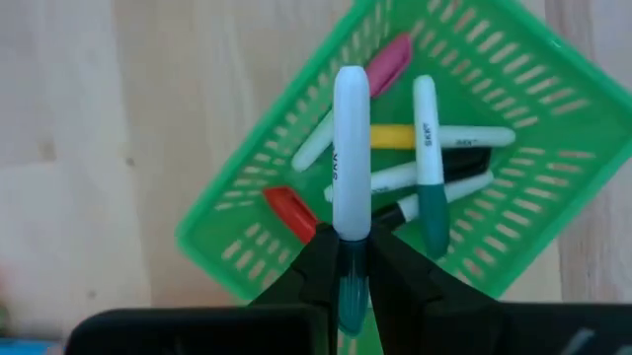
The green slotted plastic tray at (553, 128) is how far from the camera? 5.5 inches.
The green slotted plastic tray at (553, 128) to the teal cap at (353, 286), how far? 4.6 inches.
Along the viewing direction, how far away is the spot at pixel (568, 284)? 6.7 inches.
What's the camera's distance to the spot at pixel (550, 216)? 4.5 inches.
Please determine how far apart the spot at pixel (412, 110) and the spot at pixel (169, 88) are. 5.3 inches.
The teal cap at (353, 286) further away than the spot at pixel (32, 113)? No.
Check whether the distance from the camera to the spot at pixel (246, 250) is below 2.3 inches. No.
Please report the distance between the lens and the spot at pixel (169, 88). 7.0 inches.
